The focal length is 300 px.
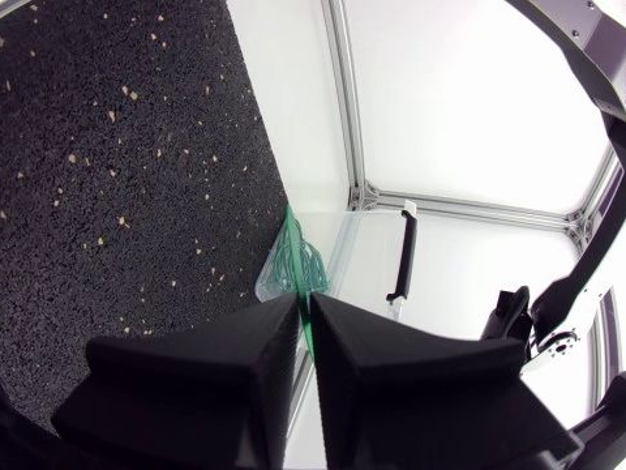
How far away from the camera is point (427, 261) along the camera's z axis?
0.747 m

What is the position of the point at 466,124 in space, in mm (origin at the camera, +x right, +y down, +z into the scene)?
(374, -263, 616)

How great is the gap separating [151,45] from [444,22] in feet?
1.858

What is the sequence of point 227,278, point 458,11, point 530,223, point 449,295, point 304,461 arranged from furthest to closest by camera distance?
point 530,223
point 449,295
point 304,461
point 458,11
point 227,278

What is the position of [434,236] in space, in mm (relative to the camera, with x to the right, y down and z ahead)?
(344, 8, 789)

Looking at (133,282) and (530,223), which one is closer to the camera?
(133,282)

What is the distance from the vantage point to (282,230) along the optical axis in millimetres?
406

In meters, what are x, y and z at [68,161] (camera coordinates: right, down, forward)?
(-0.139, -0.040, 0.122)

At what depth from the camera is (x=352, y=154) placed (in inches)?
29.84

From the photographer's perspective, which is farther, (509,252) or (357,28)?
(509,252)

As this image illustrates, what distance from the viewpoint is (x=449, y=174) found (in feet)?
2.462

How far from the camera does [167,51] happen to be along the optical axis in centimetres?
17.2

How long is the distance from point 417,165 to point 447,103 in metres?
0.206

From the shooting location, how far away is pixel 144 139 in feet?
0.576

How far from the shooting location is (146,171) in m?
0.184

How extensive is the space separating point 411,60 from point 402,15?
0.109 metres

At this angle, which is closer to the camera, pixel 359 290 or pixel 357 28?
pixel 359 290

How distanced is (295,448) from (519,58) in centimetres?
95.6

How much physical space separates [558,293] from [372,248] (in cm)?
23.0

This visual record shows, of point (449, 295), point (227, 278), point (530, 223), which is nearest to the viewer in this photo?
point (227, 278)

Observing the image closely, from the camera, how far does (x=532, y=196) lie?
692 millimetres

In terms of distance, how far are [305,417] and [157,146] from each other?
59.5 centimetres

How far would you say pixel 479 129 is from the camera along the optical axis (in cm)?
61.1
